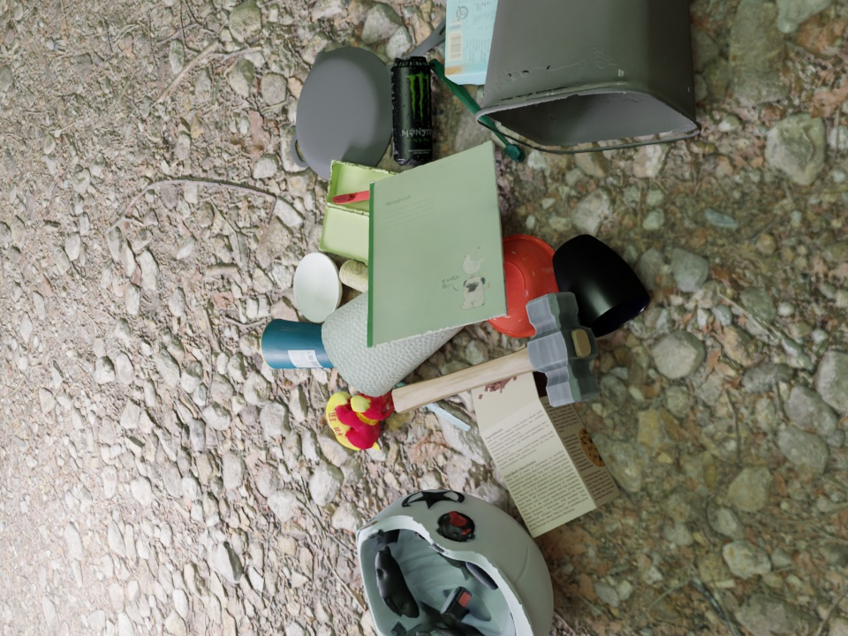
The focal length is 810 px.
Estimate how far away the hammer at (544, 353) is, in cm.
97.4
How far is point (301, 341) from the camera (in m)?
1.166
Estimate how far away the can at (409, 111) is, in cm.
106.8
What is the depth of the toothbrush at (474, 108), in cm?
103.4
